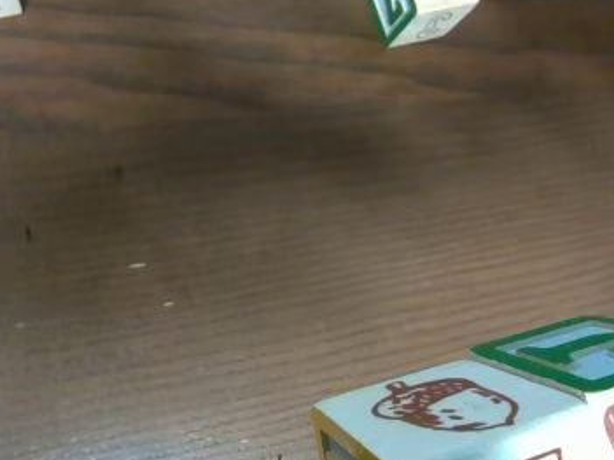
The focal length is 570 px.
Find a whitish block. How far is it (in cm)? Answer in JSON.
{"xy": [420, 9], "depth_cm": 21.6}
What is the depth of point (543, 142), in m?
0.263
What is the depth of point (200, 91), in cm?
21.8
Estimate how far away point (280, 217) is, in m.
0.223
